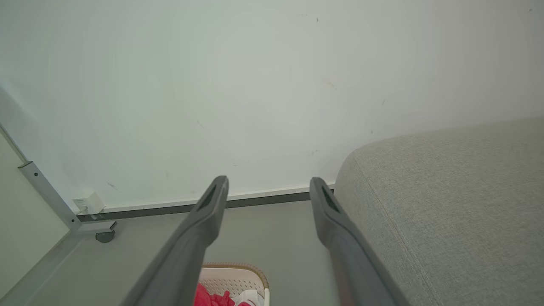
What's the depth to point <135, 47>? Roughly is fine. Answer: Point <135, 47> sits about 584 millimeters away.
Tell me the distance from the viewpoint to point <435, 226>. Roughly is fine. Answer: Depth: 240 millimeters.
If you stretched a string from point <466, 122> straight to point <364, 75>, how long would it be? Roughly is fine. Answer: 372 millimeters or so.
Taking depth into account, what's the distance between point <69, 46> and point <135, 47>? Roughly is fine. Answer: I get 218 millimeters.
